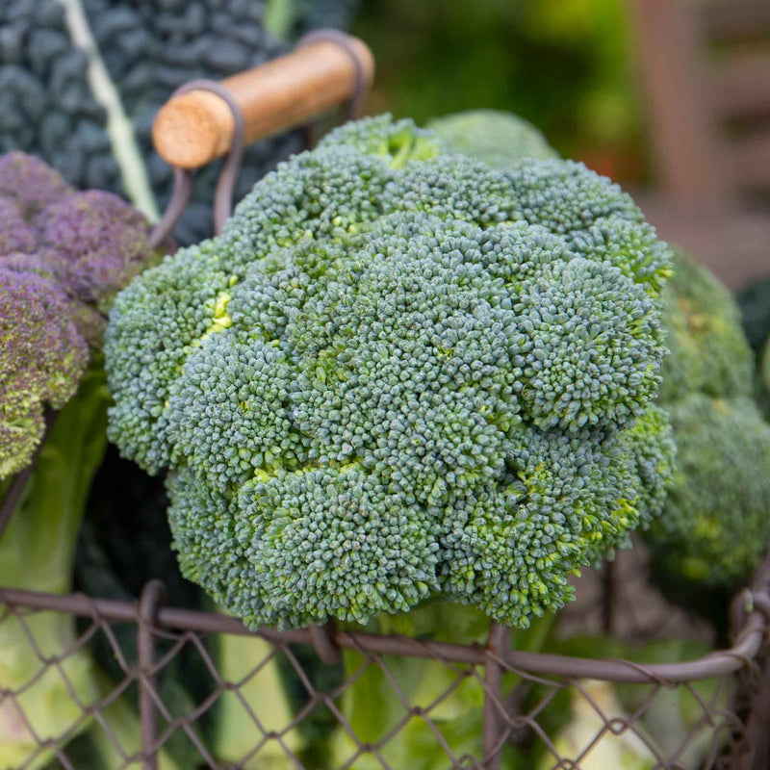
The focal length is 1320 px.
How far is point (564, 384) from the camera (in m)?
0.359
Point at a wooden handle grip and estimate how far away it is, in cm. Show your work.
Position in the image: (260, 101)
Edges: (156, 145), (372, 55)
Size in pixels = √((372 − 156)² + (145 − 55)²) = 234 px
Physical size ≈ 7.9 cm
Distance from the camera = focal length × physical size ÷ size in pixels = 1320 × 7.9 ÷ 234 = 44.6 cm
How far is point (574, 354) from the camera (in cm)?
35.9
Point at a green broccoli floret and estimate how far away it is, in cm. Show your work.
Position in the image: (398, 381)
Edges: (114, 439), (660, 327)
Size in pixels = √((660 − 114)² + (439 − 327)²) = 557 px
Physical size ≈ 15.7 cm
Distance from the camera = focal length × physical size ÷ size in pixels = 1320 × 15.7 ÷ 557 = 37.2 cm
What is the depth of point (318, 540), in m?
0.359
